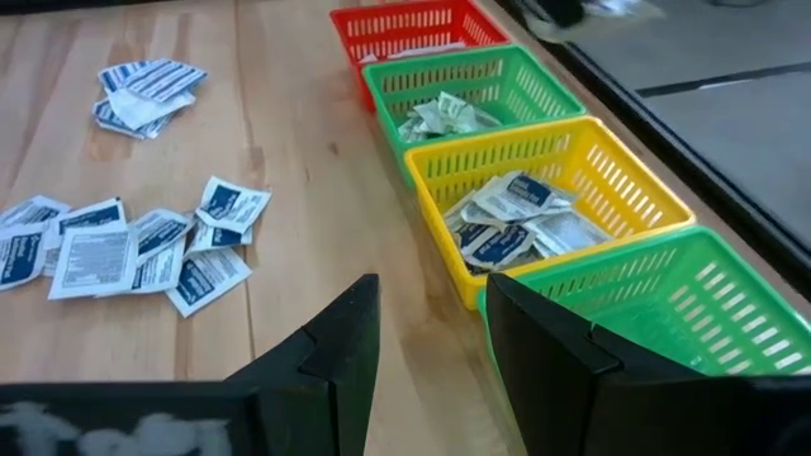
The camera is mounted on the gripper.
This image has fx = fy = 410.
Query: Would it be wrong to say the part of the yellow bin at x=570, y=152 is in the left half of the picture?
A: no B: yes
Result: B
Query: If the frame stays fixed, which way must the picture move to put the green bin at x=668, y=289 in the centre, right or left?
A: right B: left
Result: B
